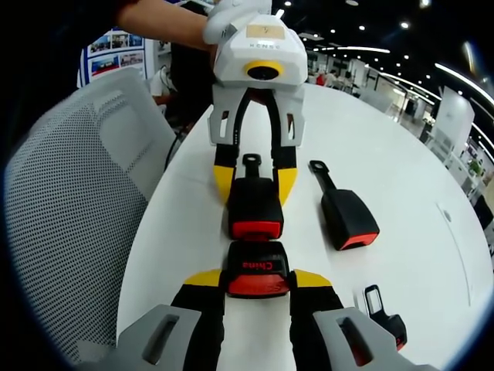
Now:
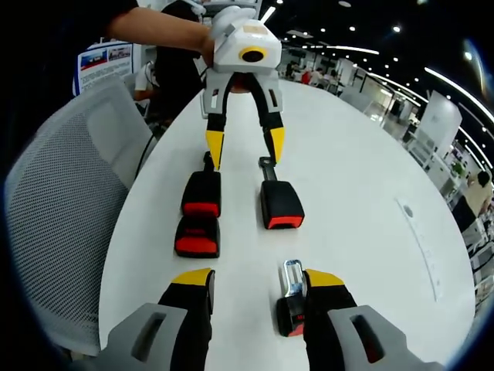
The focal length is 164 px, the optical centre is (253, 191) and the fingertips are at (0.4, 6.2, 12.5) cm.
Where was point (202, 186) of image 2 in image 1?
[252, 199]
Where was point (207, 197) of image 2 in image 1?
[262, 214]
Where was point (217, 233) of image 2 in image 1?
[286, 263]
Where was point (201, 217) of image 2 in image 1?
[260, 241]
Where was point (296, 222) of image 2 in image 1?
[369, 239]
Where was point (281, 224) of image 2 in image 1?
[354, 243]
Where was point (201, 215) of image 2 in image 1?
[258, 237]
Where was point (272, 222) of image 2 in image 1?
[347, 242]
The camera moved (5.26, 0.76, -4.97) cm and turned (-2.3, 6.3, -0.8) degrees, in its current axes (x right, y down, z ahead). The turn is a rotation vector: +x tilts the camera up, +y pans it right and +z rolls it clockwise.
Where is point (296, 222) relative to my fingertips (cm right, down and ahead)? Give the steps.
Same point in image 1: (369, 239)
Lens distortion: too large to triangulate
Depth by eye ≈ 20.4 cm
Right of the camera ≈ 5.6 cm
Down from the camera ≈ 4.0 cm
From the fingertips = (right, down, depth) - fingertips = (5.6, 4.0, 20.4) - (0.4, 6.2, 12.5) = (5.2, -2.2, 7.9) cm
Is that point where the fingertips would close? no
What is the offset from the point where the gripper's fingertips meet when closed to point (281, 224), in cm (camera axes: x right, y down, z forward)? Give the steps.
Same point in image 1: (354, 243)
Lens distortion: too large to triangulate
Depth by eye ≈ 20.4 cm
Right of the camera ≈ 3.6 cm
Down from the camera ≈ 4.2 cm
From the fingertips = (right, down, depth) - fingertips = (3.6, 4.2, 20.4) - (0.4, 6.2, 12.5) = (3.2, -2.0, 7.9) cm
Is that point where the fingertips would close? no
